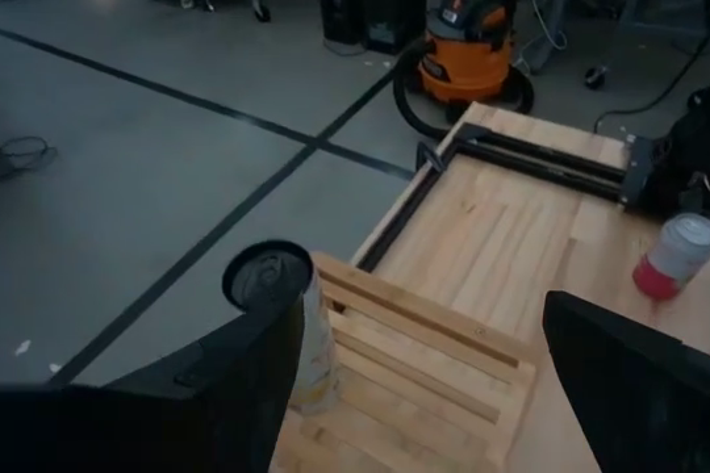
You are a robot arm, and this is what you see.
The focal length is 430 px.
1. Which way and how far, on each of its three axes, should the hand travel to reach the tall dark-topped can at [317, 358]? Answer in cm. No need to be exact. Return JSON. Use signs: + is right and down and forward.
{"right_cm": -6, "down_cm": 12, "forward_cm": 15}
